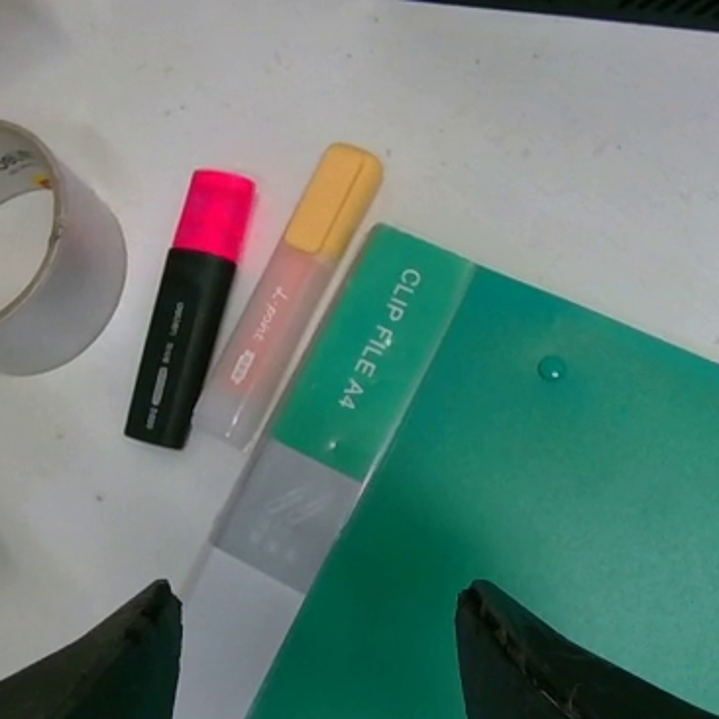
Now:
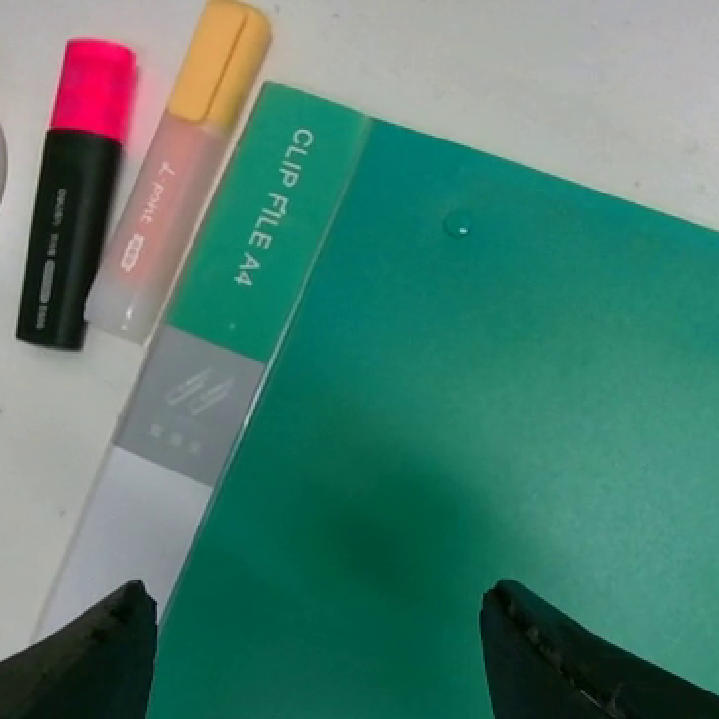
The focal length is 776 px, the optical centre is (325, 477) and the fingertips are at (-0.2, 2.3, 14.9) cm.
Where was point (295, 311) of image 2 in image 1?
[393, 436]
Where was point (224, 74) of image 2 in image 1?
[339, 212]
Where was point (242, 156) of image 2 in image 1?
[352, 288]
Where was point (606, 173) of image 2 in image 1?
[688, 330]
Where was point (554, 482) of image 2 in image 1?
[629, 616]
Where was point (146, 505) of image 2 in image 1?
[241, 606]
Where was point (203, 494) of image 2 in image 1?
[295, 599]
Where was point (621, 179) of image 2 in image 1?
[702, 336]
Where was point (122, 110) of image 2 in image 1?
[241, 234]
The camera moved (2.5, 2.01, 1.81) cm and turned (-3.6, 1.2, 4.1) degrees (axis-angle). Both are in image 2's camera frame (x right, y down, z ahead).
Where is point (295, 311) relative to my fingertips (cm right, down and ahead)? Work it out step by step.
In image 1: (393, 436)
Lens distortion: small
Corrected for the turn = (393, 436) rotated by (3.6, -1.2, -4.1) degrees = (372, 383)
Parallax in x = 372 - 295 = 77 px
Pixels from centre = 372 - 325 = 47 px
Depth = (focal length · move right - pixels from centre · move ahead) / parallax = (776 · 2.5 - 47 · 1.81) / 77 = (1940 - 85.07) / 77 = 1854.93 / 77 = 24.1 cm
Right of the camera = (x - centre x) · depth / focal length = (295 - 325) · 24.1 / 776 = -0.9 cm
Down from the camera = (y - centre y) · depth / focal length = (311 - 477) · 24.1 / 776 = -5.2 cm
Offset = (right, down, depth) - fingertips = (-0.9, -5.2, 24.1) - (-0.2, 2.3, 14.9) = (-0.7, -7.5, 9.2) cm
Between the fingers? no
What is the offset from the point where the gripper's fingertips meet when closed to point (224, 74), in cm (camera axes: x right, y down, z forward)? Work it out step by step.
In image 1: (339, 212)
Lens distortion: small
Corrected for the turn = (339, 212) rotated by (3.6, -1.2, -4.1) degrees = (302, 157)
Parallax in y = 157 - 74 = 83 px
Pixels from centre = 157 - 477 = -320 px
Depth = (focal length · move down - pixels from centre · move ahead) / parallax = (776 · 2.01 - (-320) · 1.81) / 83 = (1559.76 - (-579.2)) / 83 = 2138.96 / 83 = 25.8 cm
Right of the camera = (x - centre x) · depth / focal length = (224 - 325) · 25.8 / 776 = -3.4 cm
Down from the camera = (y - centre y) · depth / focal length = (74 - 477) · 25.8 / 776 = -13.4 cm
Offset = (right, down, depth) - fingertips = (-3.4, -13.4, 25.8) - (-0.2, 2.3, 14.9) = (-3.2, -15.7, 10.9) cm
Between the fingers? no
